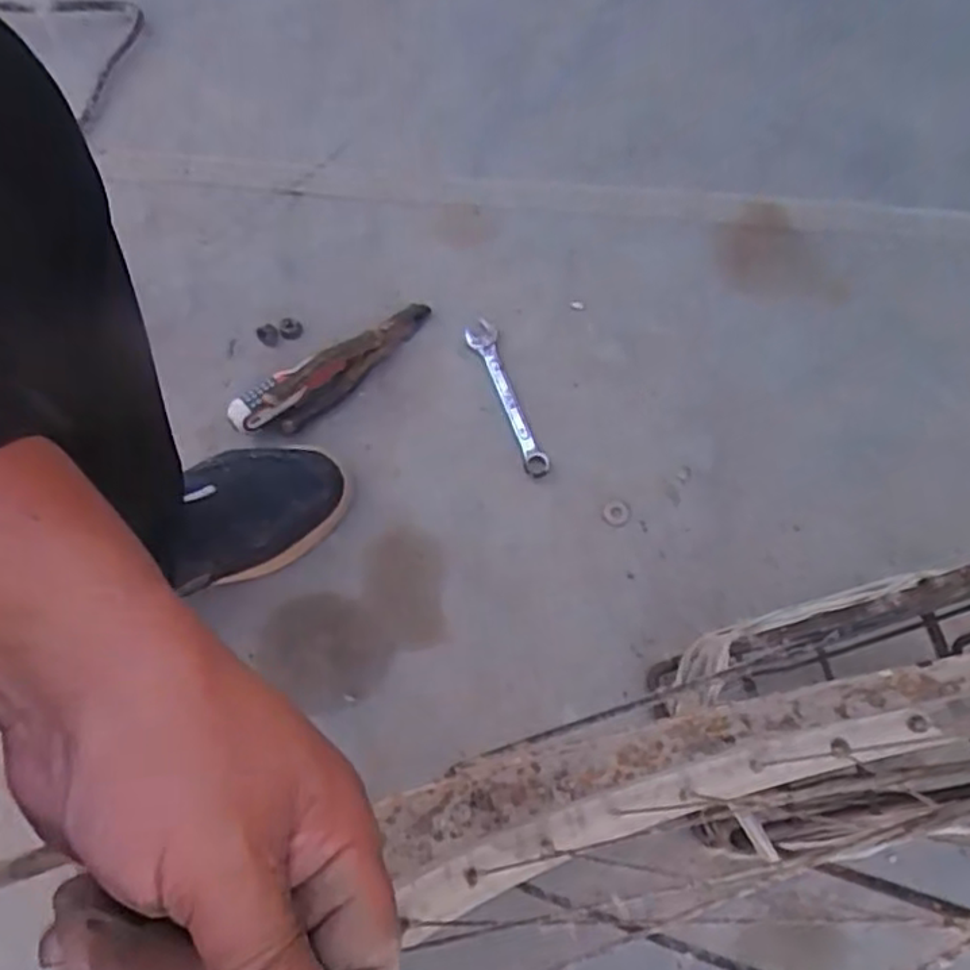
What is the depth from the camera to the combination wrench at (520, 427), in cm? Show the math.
Edge pixels: (475, 323), (547, 474)
Actual span across the view ≈ 14.5 cm
Span in pixels = √((547 − 475)² + (474 − 323)²) = 167 px
Focal length ≈ 800 px
Depth = focal length × actual span ÷ span in pixels = 800 × 14.5 ÷ 167 = 69.5 cm
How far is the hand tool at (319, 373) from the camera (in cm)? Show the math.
Edge pixels: (238, 430), (430, 306)
Actual span across the view ≈ 19.7 cm
Span in pixels = √((430 − 238)² + (430 − 306)²) = 229 px
Depth = focal length × actual span ÷ span in pixels = 800 × 19.7 ÷ 229 = 68.8 cm
